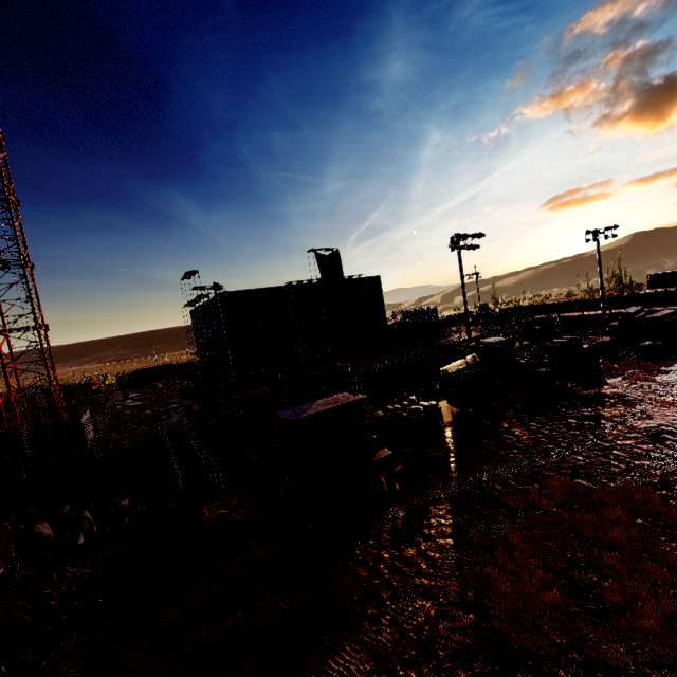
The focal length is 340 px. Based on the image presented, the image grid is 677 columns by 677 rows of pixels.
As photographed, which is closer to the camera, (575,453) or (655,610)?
(655,610)

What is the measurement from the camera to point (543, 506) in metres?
11.1

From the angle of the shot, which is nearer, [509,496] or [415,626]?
[415,626]

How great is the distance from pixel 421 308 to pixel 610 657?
182ft

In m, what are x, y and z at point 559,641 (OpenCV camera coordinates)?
(4.55, 6.25, 6.98)

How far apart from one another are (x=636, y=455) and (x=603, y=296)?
28219 millimetres

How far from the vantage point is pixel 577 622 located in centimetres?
725

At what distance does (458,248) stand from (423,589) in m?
19.9

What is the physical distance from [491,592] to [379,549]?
129 inches

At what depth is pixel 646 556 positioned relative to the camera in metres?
8.39

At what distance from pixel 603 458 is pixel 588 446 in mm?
1096

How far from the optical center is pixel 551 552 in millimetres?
9195

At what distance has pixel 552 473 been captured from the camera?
13.0m

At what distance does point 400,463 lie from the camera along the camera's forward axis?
14.9 m

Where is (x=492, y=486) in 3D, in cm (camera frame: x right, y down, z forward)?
(580, 557, 1277)

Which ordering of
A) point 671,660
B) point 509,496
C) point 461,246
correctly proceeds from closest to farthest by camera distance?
point 671,660, point 509,496, point 461,246

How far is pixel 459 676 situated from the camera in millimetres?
6633

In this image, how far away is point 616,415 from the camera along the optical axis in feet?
56.1

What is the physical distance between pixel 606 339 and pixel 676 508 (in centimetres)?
2885

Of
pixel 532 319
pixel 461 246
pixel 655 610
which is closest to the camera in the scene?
pixel 655 610

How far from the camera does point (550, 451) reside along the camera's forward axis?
14586 mm

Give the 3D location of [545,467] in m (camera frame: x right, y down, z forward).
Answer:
(8.23, 5.12, 13.48)

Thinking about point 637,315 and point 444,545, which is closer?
point 444,545
